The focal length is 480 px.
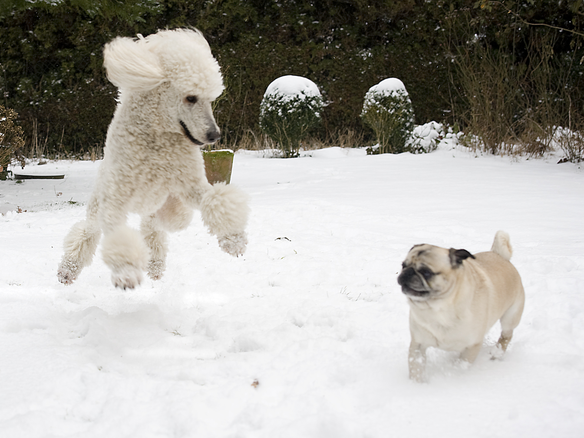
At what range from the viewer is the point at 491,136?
850 centimetres

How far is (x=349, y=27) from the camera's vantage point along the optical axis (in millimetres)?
11014

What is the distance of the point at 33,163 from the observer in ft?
32.3

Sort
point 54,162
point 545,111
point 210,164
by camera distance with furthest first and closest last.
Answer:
1. point 54,162
2. point 545,111
3. point 210,164

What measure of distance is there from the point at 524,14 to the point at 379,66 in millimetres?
2967

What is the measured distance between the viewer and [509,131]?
8.60 m

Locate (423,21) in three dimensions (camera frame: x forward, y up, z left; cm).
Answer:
(1036, 431, -286)

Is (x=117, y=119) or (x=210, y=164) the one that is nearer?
(x=117, y=119)

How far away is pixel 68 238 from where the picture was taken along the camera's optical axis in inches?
111

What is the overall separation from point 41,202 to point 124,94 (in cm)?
434

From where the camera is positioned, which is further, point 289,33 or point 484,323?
point 289,33

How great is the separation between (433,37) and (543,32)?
7.23 feet

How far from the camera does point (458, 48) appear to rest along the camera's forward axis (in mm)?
9527

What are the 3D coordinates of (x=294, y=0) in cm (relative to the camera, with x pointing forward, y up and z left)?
(1102, 507, -6)

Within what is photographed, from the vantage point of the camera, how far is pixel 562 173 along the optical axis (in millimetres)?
7003

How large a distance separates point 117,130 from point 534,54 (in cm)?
875

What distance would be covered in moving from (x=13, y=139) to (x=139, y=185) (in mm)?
4292

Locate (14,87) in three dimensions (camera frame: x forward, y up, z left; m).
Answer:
(10.48, 2.89, 6.10)

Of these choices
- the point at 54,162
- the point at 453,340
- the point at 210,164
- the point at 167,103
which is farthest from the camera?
the point at 54,162

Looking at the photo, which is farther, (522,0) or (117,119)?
(522,0)

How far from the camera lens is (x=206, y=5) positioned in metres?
10.5

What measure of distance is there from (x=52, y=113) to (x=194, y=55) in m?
9.36

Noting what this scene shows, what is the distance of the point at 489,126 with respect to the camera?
847 centimetres
